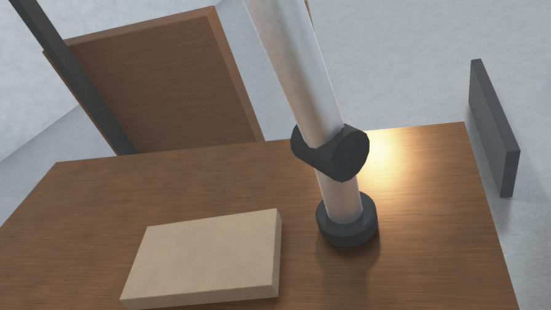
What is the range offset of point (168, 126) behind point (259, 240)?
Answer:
1.189 metres
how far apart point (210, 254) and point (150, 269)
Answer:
0.103 metres
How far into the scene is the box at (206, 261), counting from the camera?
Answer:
0.594 metres
